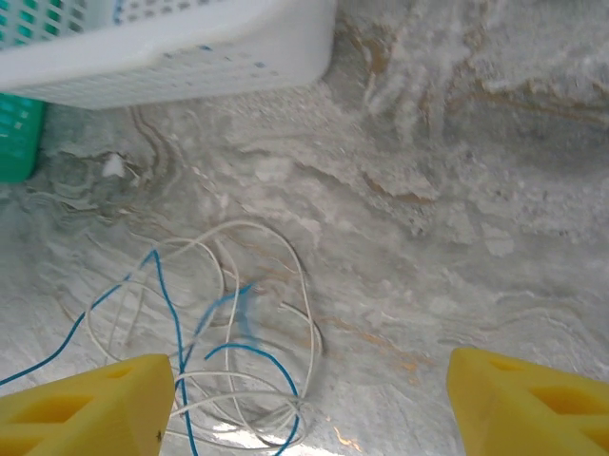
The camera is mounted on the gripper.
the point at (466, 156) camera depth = 178 millimeters
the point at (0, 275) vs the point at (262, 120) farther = The point at (0, 275)
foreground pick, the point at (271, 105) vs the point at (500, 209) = The point at (500, 209)
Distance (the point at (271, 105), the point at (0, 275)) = 269 millimeters
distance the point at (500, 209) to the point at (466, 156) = 30 millimeters
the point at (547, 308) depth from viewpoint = 156 millimeters
